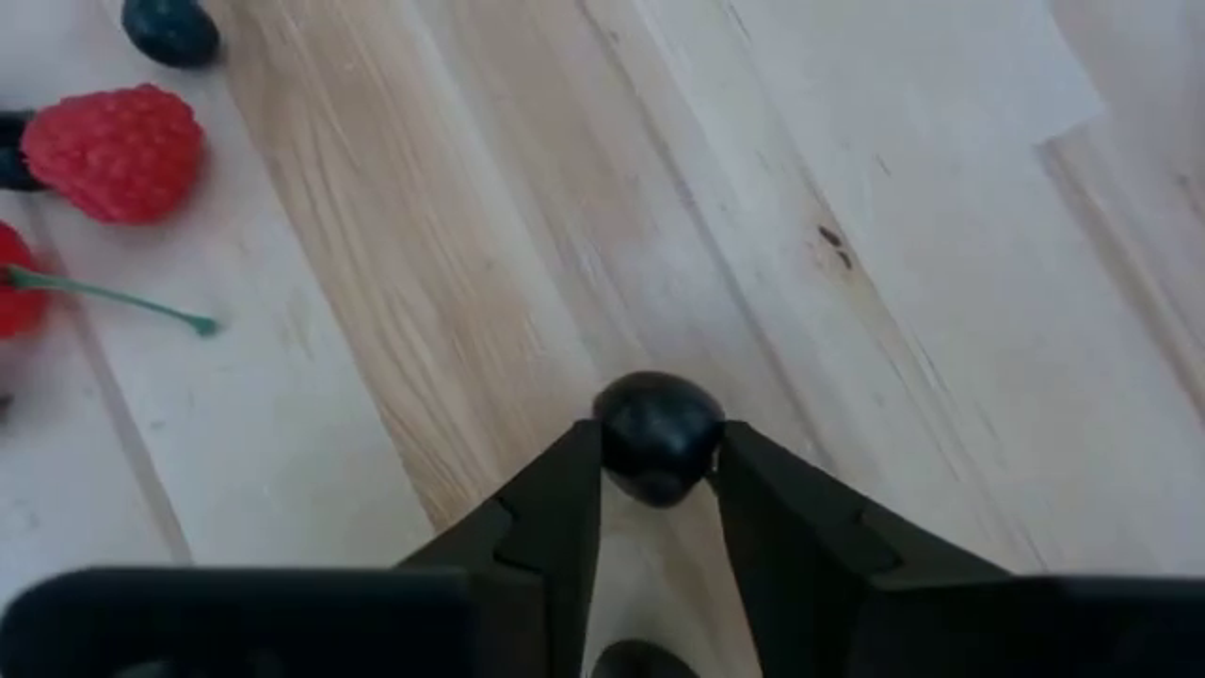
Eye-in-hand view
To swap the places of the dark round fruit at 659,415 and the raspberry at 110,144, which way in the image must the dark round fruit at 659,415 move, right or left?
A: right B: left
B: left
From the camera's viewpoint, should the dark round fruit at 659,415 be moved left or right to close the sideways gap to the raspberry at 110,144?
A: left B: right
A: left
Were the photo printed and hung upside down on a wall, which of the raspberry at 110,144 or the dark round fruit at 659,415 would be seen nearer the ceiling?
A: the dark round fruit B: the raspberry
A: the dark round fruit
